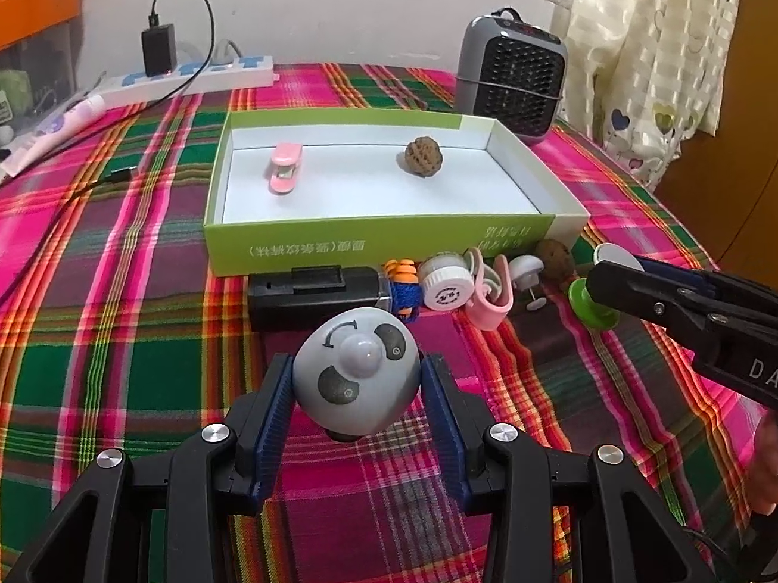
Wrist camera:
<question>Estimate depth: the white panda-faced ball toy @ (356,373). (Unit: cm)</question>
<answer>10.8 cm.</answer>
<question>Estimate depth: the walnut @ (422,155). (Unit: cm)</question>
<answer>25.9 cm.</answer>
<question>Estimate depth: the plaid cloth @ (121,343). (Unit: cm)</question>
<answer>15.1 cm.</answer>
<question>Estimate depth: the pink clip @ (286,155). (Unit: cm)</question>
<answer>23.2 cm.</answer>
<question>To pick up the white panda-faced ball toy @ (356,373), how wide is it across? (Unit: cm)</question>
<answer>4.3 cm.</answer>
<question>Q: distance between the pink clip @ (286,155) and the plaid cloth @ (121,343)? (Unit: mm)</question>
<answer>155 mm.</answer>
